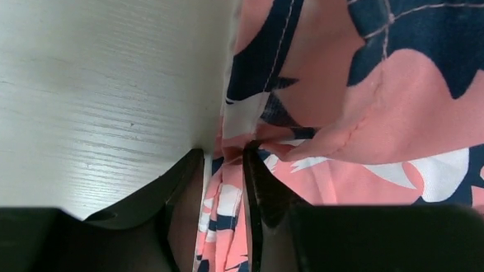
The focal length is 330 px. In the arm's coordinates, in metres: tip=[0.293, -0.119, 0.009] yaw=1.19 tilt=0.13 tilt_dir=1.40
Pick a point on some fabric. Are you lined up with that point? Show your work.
Fabric: pixel (223, 223)
Where the gripper would land: (222, 155)
Gap right in the image ≈ -0.001 m
Gap up in the image ≈ -0.050 m
Image right, in the arm's axes = (cos(yaw), sin(yaw)) = (cos(1.19), sin(1.19)) = (0.372, 0.928)
Image up, in the arm's axes = (-sin(yaw), cos(yaw)) = (-0.928, 0.372)
Move = gap right × image right + gap up × image up = -0.001 × (0.372, 0.928) + (-0.050) × (-0.928, 0.372) = (0.046, -0.020) m
Goal = tip + move = (0.293, -0.119) + (0.046, -0.020) = (0.339, -0.139) m
Distance to move = √(0.046² + (-0.020)²) = 0.050 m
Lined up (within 0.02 m)? 0.050 ≥ 0.02, so no
